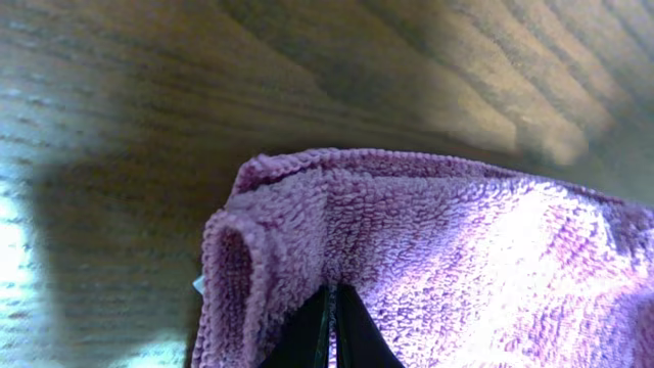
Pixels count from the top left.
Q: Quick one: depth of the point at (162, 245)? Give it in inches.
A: 2.9 inches
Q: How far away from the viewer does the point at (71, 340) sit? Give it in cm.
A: 7.2 centimeters
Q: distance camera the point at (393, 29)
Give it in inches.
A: 3.4 inches
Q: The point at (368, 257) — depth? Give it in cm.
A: 9.7 centimeters
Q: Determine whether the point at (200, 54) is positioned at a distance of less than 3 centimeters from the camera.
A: No
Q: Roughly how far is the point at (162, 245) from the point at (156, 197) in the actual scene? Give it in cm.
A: 1.2 centimeters
